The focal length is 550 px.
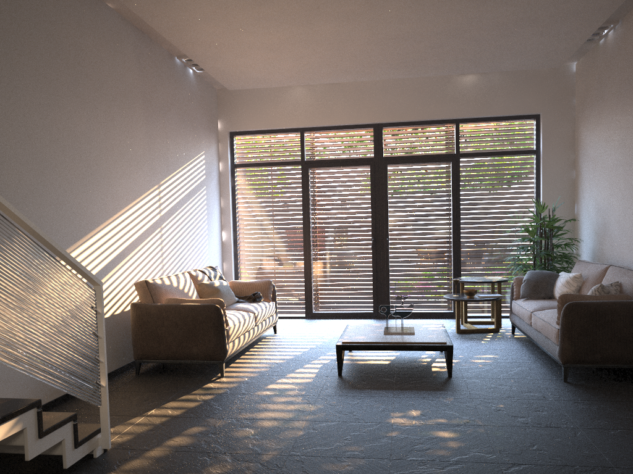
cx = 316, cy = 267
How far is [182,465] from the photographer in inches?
124

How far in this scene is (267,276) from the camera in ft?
28.1

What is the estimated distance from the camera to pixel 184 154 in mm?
7019

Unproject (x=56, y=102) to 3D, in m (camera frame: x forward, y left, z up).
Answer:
(4.42, 2.10, 1.33)

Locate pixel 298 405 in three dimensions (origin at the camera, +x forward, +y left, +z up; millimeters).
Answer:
(4181, 135, -1061)

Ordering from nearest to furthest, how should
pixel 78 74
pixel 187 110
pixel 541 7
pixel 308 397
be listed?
pixel 308 397
pixel 78 74
pixel 541 7
pixel 187 110

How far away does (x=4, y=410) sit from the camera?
2.61 metres

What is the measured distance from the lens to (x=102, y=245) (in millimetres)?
5063

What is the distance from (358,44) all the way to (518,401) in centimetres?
418

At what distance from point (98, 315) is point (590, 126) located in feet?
21.1

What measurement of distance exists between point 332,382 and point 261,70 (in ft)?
14.0

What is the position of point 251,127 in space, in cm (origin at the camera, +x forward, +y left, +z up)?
(827, 99, 211)

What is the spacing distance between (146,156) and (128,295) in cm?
156

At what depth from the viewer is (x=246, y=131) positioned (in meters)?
8.39

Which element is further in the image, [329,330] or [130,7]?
[329,330]

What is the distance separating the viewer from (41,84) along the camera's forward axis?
4.23 meters

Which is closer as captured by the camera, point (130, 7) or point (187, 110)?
point (130, 7)

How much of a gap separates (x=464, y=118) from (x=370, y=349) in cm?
442

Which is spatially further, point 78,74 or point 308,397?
point 78,74

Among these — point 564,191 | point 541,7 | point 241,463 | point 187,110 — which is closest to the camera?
point 241,463

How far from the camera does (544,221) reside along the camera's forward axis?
6.96 meters

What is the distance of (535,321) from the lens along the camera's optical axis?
5463 millimetres

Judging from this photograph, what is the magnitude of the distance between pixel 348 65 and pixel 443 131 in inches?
74.9
